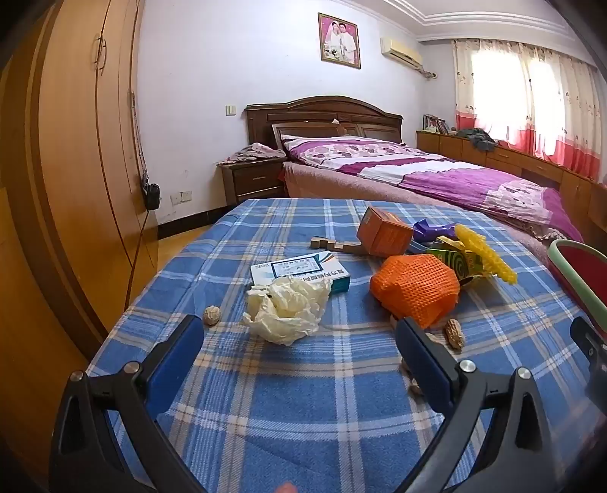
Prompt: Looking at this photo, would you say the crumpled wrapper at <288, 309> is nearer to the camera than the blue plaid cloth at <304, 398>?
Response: nope

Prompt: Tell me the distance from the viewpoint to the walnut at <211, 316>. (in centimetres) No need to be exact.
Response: 19 centimetres.

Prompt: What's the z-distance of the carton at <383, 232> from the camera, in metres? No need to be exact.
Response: 0.25 metres.

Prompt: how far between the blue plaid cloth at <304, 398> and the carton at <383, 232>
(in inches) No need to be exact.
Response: 7 inches

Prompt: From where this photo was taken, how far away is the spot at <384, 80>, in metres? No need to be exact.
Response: Its depth is about 2.27 metres.

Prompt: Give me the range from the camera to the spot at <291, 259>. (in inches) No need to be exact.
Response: Its depth is about 10 inches.

